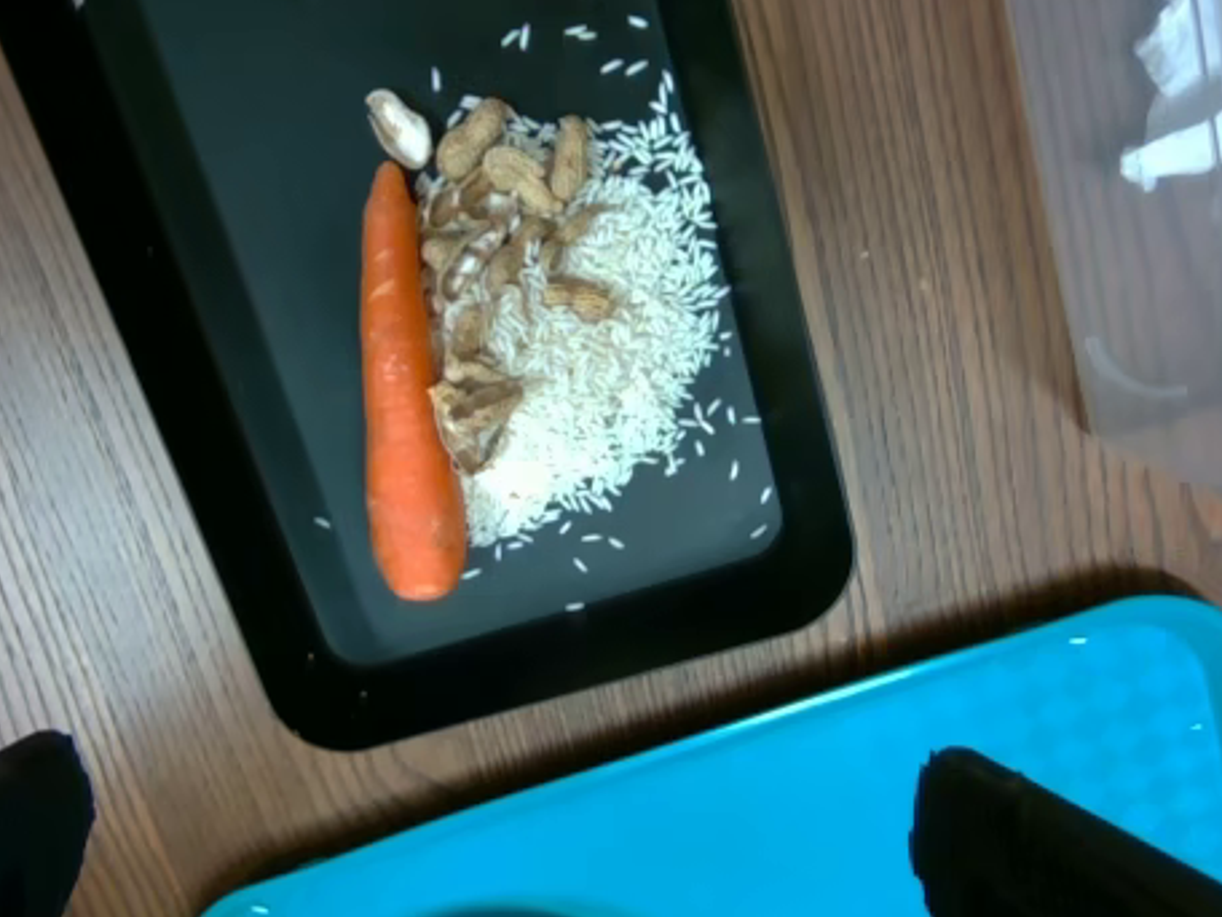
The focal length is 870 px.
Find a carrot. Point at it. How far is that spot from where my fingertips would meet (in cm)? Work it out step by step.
Where the fingertips would meet: at (497, 782), depth ≈ 9.5 cm
Carrot: at (414, 500), depth ≈ 26.8 cm
Forward = object depth - fingertip depth = 26.8 - 9.5 = 17.3 cm
Right of the fingertips ≈ -2.7 cm
Down from the fingertips ≈ -2.6 cm
Straight-line distance = √(forward² + right² + down²) = √(17.3² + (-2.7)² + (-2.6)²) = 17.7 cm
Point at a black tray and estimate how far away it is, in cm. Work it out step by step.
Pixel: (194, 87)
Edges: (140, 378), (775, 208)
Apparent span = √((775 - 140)² + (378 - 208)²) = 657 px
Physical span ≈ 19.2 cm
Depth = focal length × physical span / apparent span = 870 × 19.2 / 657 = 25.4 cm
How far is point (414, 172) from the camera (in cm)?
26.7
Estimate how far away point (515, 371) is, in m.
0.265
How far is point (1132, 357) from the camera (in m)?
0.251
